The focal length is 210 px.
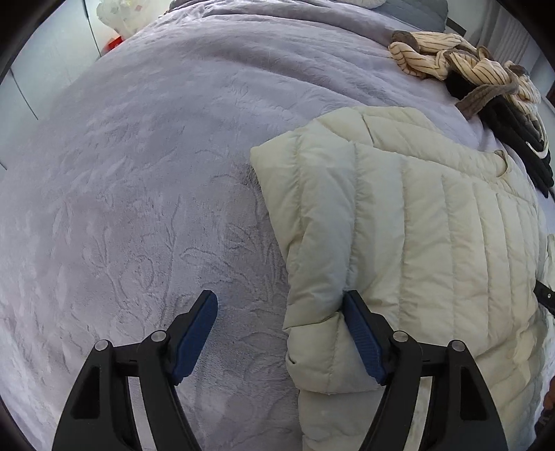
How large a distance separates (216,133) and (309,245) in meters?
0.14

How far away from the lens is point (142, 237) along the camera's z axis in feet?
0.43

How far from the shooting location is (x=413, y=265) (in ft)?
0.36

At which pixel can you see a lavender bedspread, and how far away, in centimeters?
[139, 173], 15.4 centimeters

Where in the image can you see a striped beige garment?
(461, 66)

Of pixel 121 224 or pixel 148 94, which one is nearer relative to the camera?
pixel 121 224

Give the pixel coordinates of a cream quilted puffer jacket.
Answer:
[409, 222]

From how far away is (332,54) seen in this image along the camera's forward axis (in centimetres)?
27.4

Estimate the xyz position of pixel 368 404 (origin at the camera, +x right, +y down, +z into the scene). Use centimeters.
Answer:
(4.9, 9.4, 8.4)

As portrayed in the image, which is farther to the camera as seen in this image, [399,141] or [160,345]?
[399,141]

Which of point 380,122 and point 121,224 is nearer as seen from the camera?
point 121,224

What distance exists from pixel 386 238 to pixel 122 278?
6.77 inches

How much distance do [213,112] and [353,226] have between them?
17.7 cm

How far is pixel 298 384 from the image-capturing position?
0.307 feet

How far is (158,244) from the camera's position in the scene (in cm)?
13.1

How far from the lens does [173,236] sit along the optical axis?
0.13m

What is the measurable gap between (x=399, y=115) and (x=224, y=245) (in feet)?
0.67

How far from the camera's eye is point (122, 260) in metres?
0.12

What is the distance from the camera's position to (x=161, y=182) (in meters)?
0.15

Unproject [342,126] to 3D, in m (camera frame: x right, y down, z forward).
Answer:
(0.053, -0.092, 0.159)
